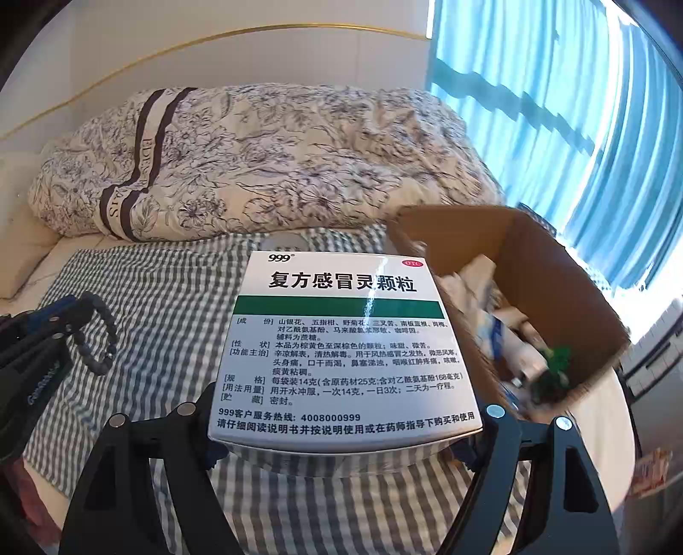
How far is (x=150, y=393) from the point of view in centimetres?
26.0

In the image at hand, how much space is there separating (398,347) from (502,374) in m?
0.303

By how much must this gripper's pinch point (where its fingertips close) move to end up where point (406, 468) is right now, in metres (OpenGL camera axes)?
(0.068, -0.157, -0.095)

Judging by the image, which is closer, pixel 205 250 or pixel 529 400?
pixel 529 400

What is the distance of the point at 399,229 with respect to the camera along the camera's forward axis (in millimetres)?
279

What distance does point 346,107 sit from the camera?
61.7cm

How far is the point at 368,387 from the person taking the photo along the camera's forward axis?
69 mm

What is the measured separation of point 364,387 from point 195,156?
2.590 feet

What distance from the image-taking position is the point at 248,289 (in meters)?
0.090

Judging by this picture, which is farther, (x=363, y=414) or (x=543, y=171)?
(x=543, y=171)

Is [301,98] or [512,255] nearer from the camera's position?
[512,255]

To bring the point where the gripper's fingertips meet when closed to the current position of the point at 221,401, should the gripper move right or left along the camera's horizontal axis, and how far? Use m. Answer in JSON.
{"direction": "left", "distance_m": 0.033}

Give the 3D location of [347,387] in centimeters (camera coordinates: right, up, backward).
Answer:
(0.2, -2.7, -6.8)

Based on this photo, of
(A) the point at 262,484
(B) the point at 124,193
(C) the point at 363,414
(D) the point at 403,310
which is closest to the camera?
(C) the point at 363,414

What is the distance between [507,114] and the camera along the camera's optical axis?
3.416 feet

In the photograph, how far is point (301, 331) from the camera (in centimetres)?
8.0

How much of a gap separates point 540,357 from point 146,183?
0.957m

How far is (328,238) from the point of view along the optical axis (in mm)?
463

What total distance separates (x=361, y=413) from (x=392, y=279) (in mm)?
51

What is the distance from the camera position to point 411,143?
544 millimetres

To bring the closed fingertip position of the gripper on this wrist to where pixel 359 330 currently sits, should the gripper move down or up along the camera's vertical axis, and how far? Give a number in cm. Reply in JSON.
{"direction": "up", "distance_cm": 2.3}

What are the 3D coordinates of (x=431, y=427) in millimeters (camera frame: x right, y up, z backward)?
(24, -38, -61)

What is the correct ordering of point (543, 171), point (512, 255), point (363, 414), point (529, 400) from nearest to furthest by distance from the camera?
point (363, 414), point (529, 400), point (512, 255), point (543, 171)

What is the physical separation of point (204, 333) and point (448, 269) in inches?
14.86

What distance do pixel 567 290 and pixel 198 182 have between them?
2.437ft

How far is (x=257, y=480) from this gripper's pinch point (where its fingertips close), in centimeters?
20.3

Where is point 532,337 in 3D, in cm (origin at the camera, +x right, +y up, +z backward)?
(28.6, -7.6, -31.4)
